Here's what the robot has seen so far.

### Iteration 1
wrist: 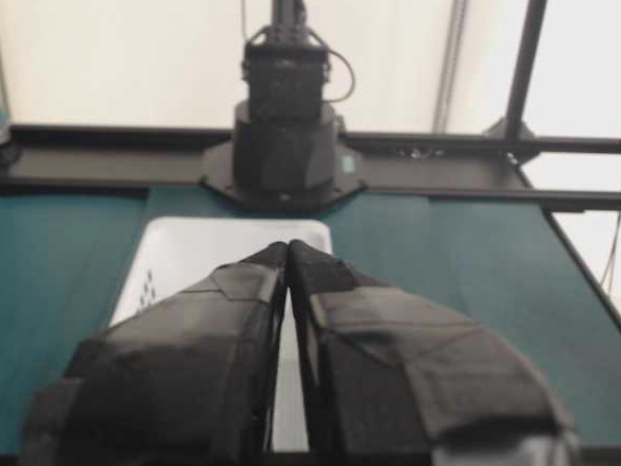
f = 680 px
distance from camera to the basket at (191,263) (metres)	0.508
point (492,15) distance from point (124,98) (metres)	0.713

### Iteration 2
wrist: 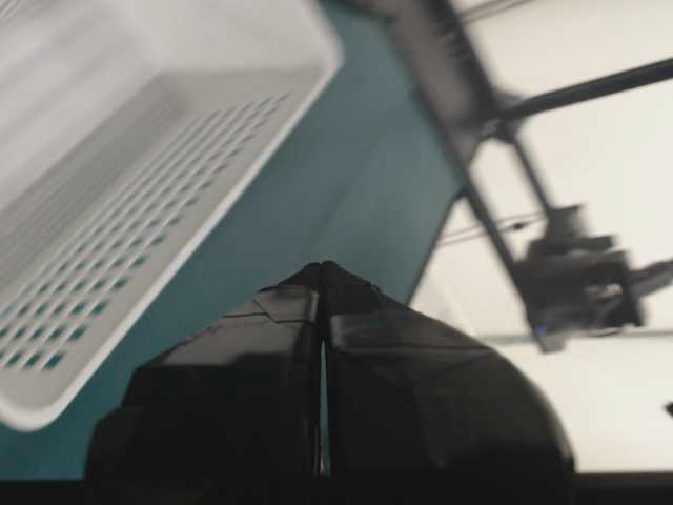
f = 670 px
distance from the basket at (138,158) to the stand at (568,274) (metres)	0.572
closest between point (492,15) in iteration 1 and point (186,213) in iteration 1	point (186,213) in iteration 1
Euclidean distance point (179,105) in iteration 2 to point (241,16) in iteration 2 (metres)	0.083
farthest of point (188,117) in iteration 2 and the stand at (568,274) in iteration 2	stand at (568,274) in iteration 2
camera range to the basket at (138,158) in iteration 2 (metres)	0.431
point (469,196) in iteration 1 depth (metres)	0.765
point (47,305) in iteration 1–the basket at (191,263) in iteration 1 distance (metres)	0.151
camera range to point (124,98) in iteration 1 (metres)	1.315
